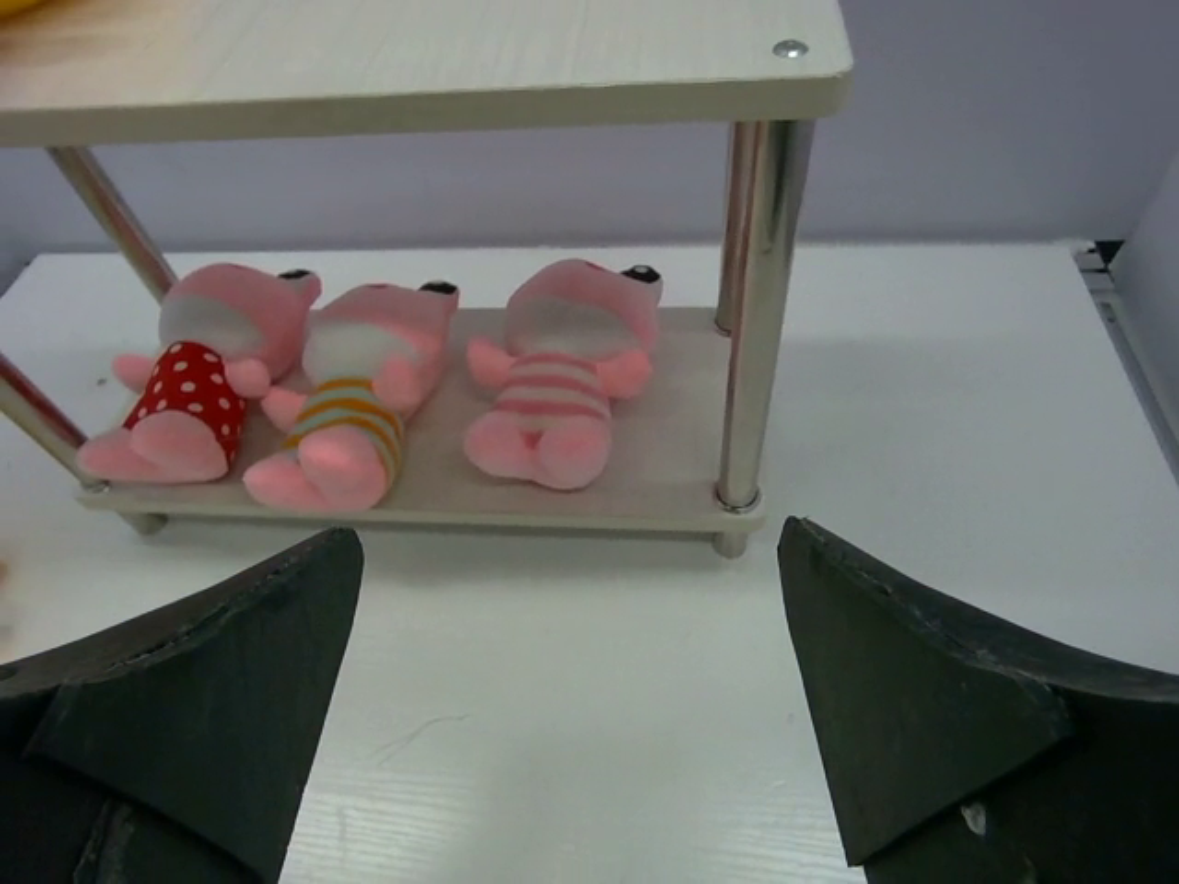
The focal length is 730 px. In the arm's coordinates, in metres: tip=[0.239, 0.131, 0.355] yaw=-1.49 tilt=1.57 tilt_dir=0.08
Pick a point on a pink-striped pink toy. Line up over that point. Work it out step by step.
Pink-striped pink toy: at (583, 326)
Where the gripper would land: (651, 863)
Offset right in the image ~ -0.022 m
Offset up in the image ~ 0.280 m
Image right, in the arm's axes = (cos(yaw), sin(yaw)) = (cos(-1.49), sin(-1.49)) = (0.081, -0.997)
Image up, in the arm's axes = (-sin(yaw), cos(yaw)) = (0.997, 0.081)
Move = offset right * image right + offset up * image up = -0.022 * (0.081, -0.997) + 0.280 * (0.997, 0.081) = (0.277, 0.045) m
Goal = tip + move = (0.239, 0.131) + (0.277, 0.045) = (0.516, 0.176) m
Length of the move = sqrt(0.277**2 + 0.045**2) = 0.281 m
Lined up already (within 0.02 m)? 0.281 >= 0.02, so no
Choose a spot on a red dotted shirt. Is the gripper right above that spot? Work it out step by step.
Red dotted shirt: at (190, 385)
Where the gripper would land: (651, 863)
Offset right in the image ~ -0.284 m
Offset up in the image ~ 0.259 m
Image right, in the arm's axes = (cos(yaw), sin(yaw)) = (cos(-1.49), sin(-1.49)) = (0.081, -0.997)
Image up, in the arm's axes = (-sin(yaw), cos(yaw)) = (0.997, 0.081)
Move = offset right * image right + offset up * image up = -0.284 * (0.081, -0.997) + 0.259 * (0.997, 0.081) = (0.235, 0.304) m
Goal = tip + move = (0.239, 0.131) + (0.235, 0.304) = (0.474, 0.435) m
Length of the move = sqrt(0.235**2 + 0.304**2) = 0.384 m
Lined up (within 0.02 m)? 0.384 >= 0.02, so no
